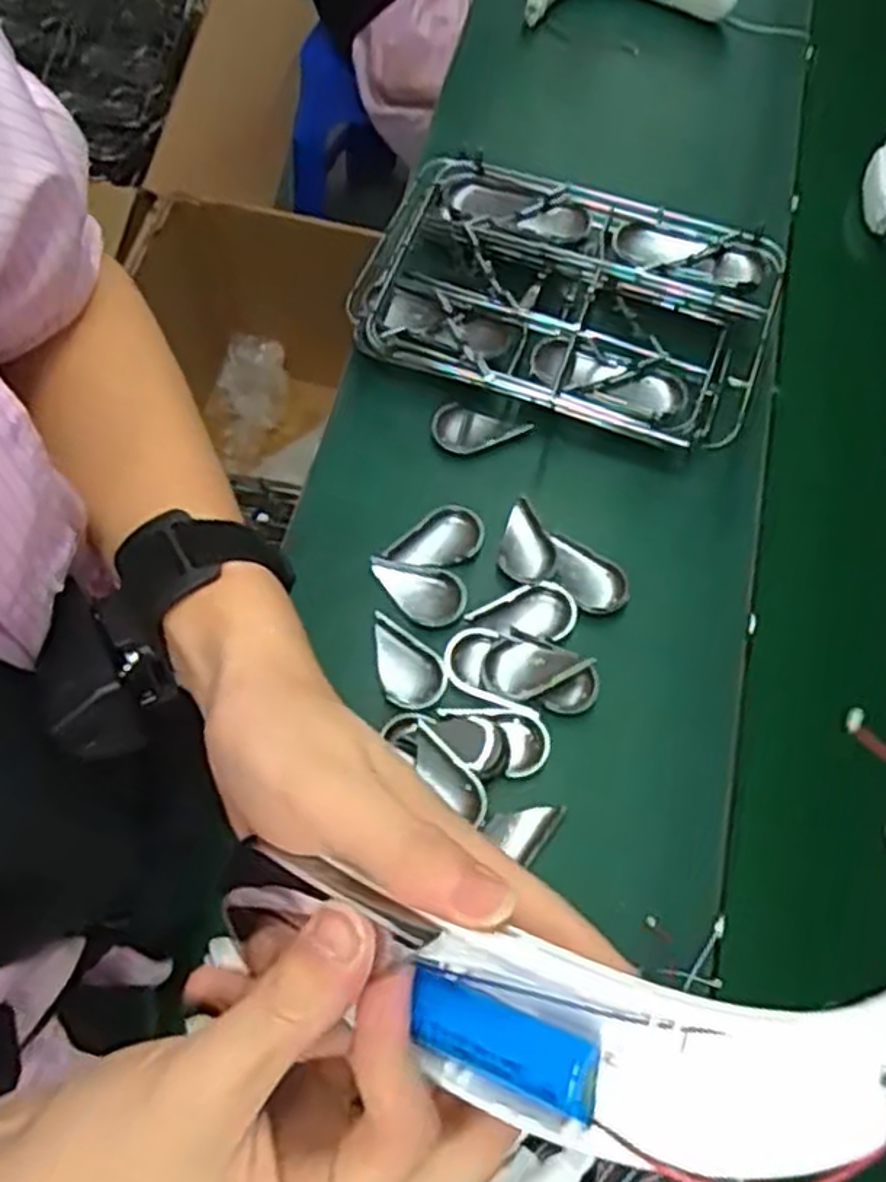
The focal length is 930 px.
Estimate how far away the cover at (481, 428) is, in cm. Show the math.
Edges: (436, 410), (526, 434)
True size ≈ 8.3 cm
Size in pixels = √((526 − 436)² + (434 − 410)²) = 93 px
Distance from the camera = focal length × true size / size in pixels = 930 × 8.3 / 93 = 83.0 cm
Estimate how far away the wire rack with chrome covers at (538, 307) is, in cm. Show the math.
Edges: (374, 250), (765, 356)
True size ≈ 36.4 cm
Size in pixels = √((765 − 374)² + (356 − 250)²) = 405 px
Distance from the camera = focal length × true size / size in pixels = 930 × 36.4 / 405 = 83.6 cm
